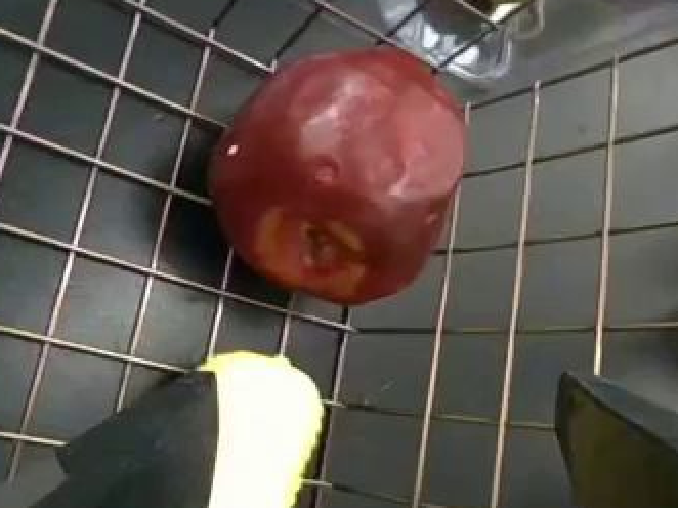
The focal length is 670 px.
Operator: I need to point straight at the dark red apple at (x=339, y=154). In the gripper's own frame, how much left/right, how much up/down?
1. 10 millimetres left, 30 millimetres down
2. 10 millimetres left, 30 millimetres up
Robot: 2.
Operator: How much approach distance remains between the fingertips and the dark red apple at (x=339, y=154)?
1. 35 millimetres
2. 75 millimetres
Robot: 2.
